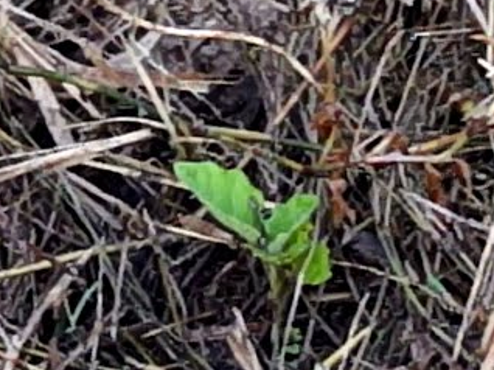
If I'm looking through this camera, how far away is the green leaf seen at (x=224, y=196)?
A: 15.8 in
B: 33.1 in
Answer: B
What depth does the camera see the spot at (x=253, y=283) at?
A: 33.8 in
B: 17.4 in
Answer: A
Compute the norm of the vector from the green leaf seen at (x=224, y=196) to the small green sprout seen at (x=261, y=223).
A: 1.5 in
B: 0.7 in
Answer: B
Compute the depth of the small green sprout in camera coordinates.
A: 33.1 in
B: 18.0 in
Answer: A
distance camera the spot at (x=479, y=28)
A: 22.8 in
B: 35.4 in
Answer: B
